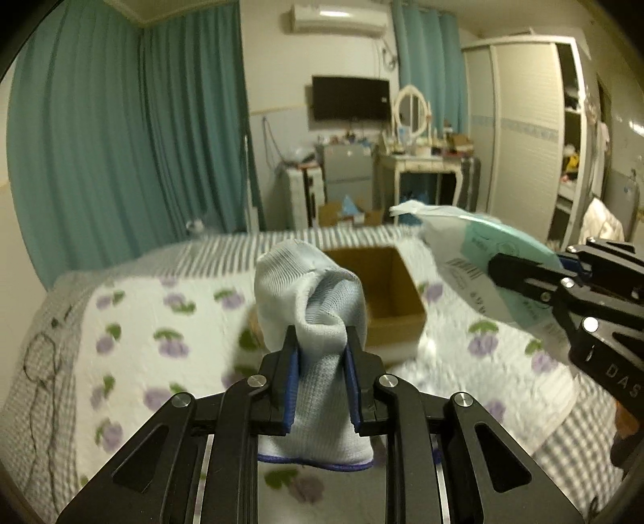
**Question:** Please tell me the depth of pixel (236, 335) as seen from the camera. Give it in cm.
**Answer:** 40.6 cm

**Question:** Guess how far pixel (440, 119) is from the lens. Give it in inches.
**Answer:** 77.5 in

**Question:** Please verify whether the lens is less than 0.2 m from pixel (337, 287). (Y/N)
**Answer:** Y

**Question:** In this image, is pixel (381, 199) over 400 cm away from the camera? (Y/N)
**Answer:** N

